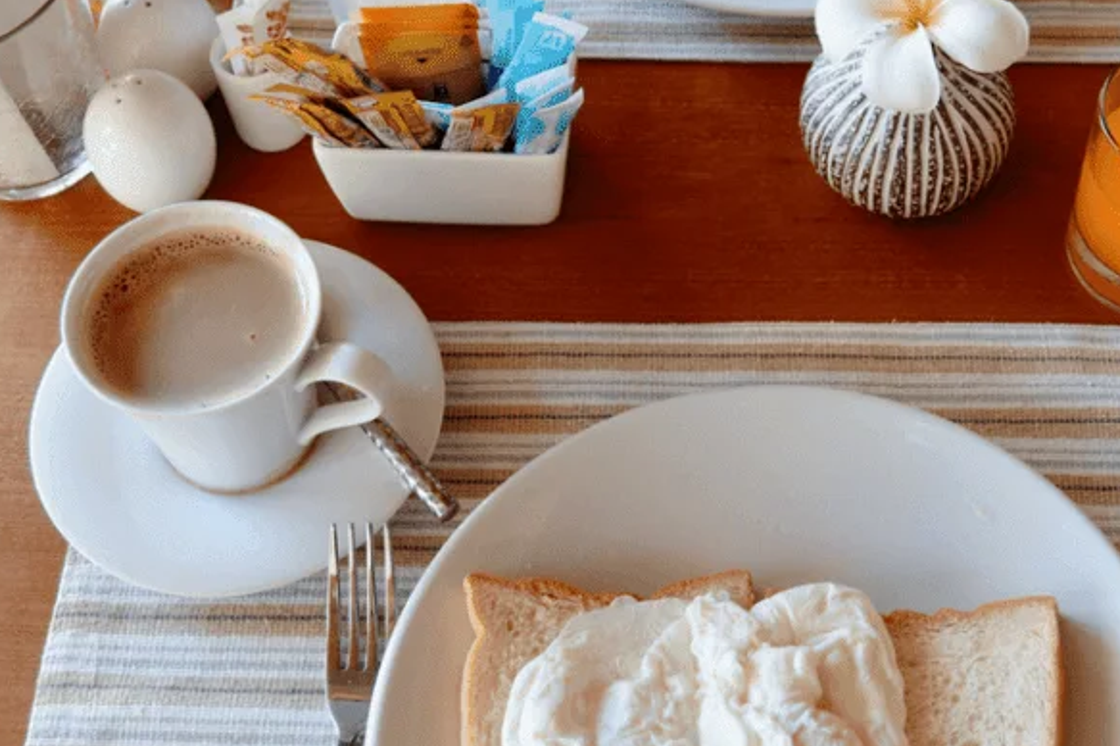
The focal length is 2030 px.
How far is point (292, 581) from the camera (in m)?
0.707
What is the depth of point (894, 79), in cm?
71.0
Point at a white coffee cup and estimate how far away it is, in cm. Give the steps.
Pixel: (239, 414)
Edges: (98, 245), (321, 433)
Size in pixels = sqrt((321 - 98)^2 + (433 - 245)^2) = 292 px
Real size ≈ 10.0 cm
Distance from the camera = focal length * real size / size in pixels = 2030 * 10.0 / 292 = 69.5 cm
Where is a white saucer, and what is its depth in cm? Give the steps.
Pixel: (256, 525)
Edges: (64, 537), (442, 375)
Size in pixels = sqrt((442 - 64)^2 + (537 - 375)^2) = 411 px
Real size ≈ 14.5 cm
Distance from the camera = focal length * real size / size in pixels = 2030 * 14.5 / 411 = 71.6 cm
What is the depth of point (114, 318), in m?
0.696
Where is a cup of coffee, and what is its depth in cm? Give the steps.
Pixel: (216, 341)
Edges: (98, 247), (325, 431)
Size in pixels = sqrt((325 - 98)^2 + (431 - 247)^2) = 292 px
Real size ≈ 10.1 cm
Distance from the camera = focal length * real size / size in pixels = 2030 * 10.1 / 292 = 70.2 cm
